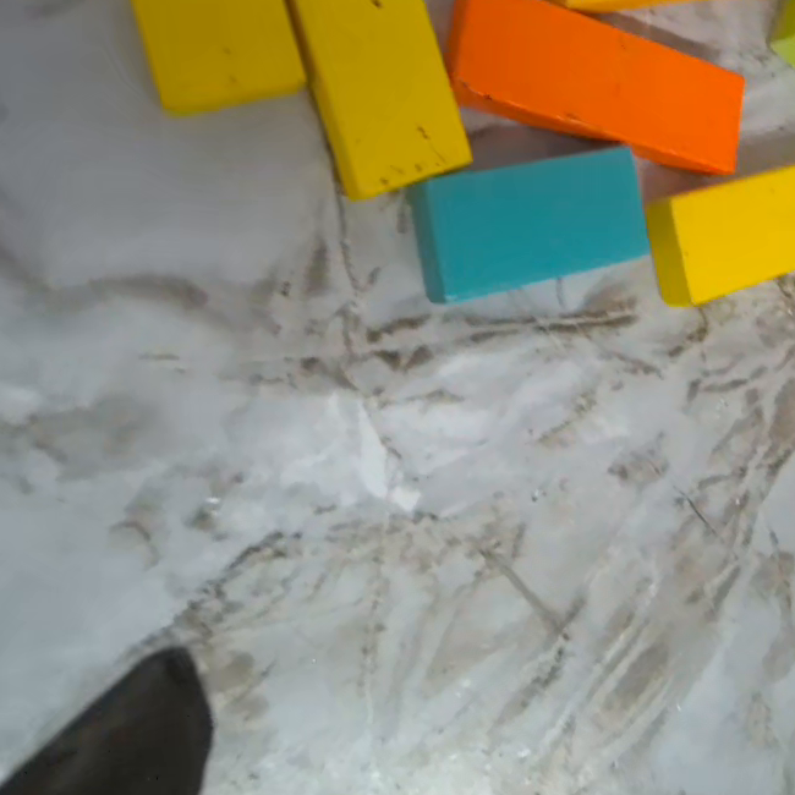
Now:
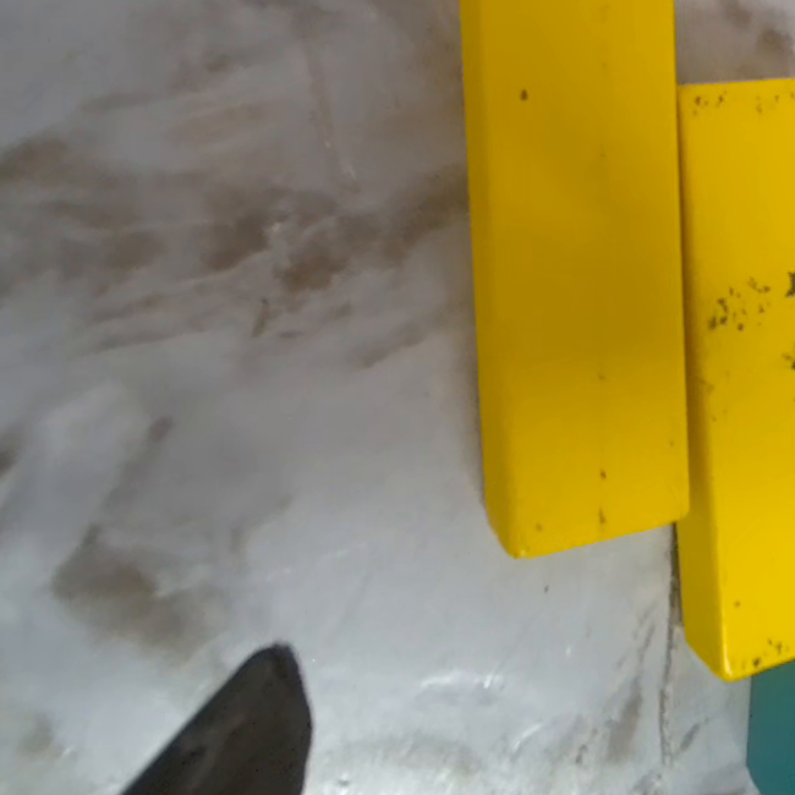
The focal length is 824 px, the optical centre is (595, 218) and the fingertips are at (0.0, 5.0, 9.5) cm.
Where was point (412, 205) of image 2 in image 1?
out of view
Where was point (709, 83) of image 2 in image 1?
out of view
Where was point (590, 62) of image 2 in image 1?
out of view
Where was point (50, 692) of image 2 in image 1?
out of view
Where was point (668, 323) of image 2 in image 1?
out of view
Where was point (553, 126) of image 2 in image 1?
out of view
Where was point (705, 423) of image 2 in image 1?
[302, 17]
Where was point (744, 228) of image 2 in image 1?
out of view
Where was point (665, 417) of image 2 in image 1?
[269, 13]
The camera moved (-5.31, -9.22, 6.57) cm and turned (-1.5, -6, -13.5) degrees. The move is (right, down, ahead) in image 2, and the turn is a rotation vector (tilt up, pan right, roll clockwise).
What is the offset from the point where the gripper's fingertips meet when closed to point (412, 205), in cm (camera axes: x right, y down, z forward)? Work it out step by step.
Same point in image 1: out of view, so can't triangulate
Depth by eye ≈ 12.6 cm
Right of the camera = (x − centre x) × depth / focal length = (412 − 595) × 12.6 / 824 = -2.8 cm
Down from the camera = (y − centre y) × depth / focal length = (205 − 218) × 12.6 / 824 = -0.2 cm
Offset = (right, down, depth) − fingertips = (-2.8, -0.2, 12.6) − (0.0, 5.0, 9.5) = (-2.8, -5.2, 3.1) cm
Between the fingers? no
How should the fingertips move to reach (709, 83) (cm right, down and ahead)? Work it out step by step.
Same point in image 1: out of view, so can't triangulate
Depth by eye ≈ 14.5 cm
Right of the camera ≈ 2.0 cm
Down from the camera ≈ -2.2 cm
Offset = (right, down, depth) − fingertips = (2.0, -2.2, 14.5) − (0.0, 5.0, 9.5) = (2.0, -7.2, 5.0) cm
Between the fingers? no
